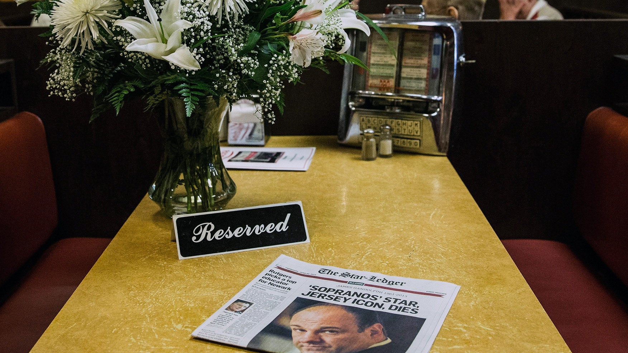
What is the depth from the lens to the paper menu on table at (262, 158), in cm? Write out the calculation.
Edge pixels: (222, 158), (312, 158)
Actual size across the line of sight ≈ 21.7 cm
Apparent size = 312 - 222 = 90 px
Focal length ≈ 670 px
Depth = focal length × actual size / apparent size = 670 × 21.7 / 90 = 161.5 cm
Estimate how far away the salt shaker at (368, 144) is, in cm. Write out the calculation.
Edge pixels: (369, 128), (369, 160)
Actual size across the line of sight ≈ 7.8 cm
Apparent size = 160 - 128 = 32 px
Depth = focal length × actual size / apparent size = 670 × 7.8 / 32 = 163.3 cm
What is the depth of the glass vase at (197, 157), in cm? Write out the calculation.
Edge pixels: (180, 98), (180, 214)
Actual size across the line of sight ≈ 21.3 cm
Apparent size = 214 - 98 = 116 px
Depth = focal length × actual size / apparent size = 670 × 21.3 / 116 = 123.0 cm
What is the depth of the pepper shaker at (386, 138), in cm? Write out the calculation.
Edge pixels: (386, 123), (385, 157)
Actual size across the line of sight ≈ 8.4 cm
Apparent size = √((386 - 385)² + (157 - 123)²) = 34 px
Depth = focal length × actual size / apparent size = 670 × 8.4 / 34 = 165.5 cm
